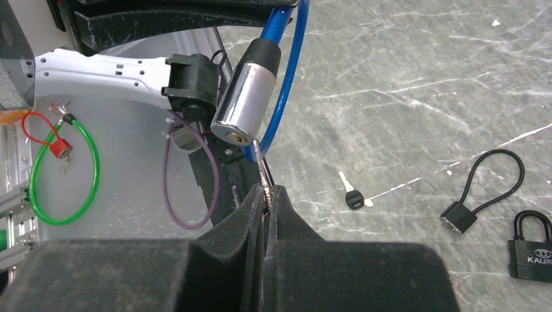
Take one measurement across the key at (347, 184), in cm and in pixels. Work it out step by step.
Real size ≈ 6.4 cm
Endpoints: (340, 171), (359, 208)
Size in pixels = √((359 - 340)² + (208 - 171)²) = 42 px
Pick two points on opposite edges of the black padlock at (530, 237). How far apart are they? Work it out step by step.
Real size ≈ 8.7 cm
Endpoints: (530, 210), (530, 279)
Size in pixels = 279 - 210 = 69 px
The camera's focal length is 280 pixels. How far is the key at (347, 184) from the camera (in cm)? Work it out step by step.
Depth = focal length × real size / size in pixels = 280 × 6.4 / 42 = 42.7 cm
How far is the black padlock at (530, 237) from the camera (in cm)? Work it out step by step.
Depth = focal length × real size / size in pixels = 280 × 8.7 / 69 = 35.3 cm
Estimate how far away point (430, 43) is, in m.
0.469
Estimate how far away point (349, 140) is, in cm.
46.6
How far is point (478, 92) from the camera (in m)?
0.433
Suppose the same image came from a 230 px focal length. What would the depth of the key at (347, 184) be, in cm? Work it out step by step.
Depth = focal length × real size / size in pixels = 230 × 6.4 / 42 = 35.0 cm
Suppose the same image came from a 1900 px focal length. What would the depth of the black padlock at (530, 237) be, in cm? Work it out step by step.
Depth = focal length × real size / size in pixels = 1900 × 8.7 / 69 = 239.6 cm
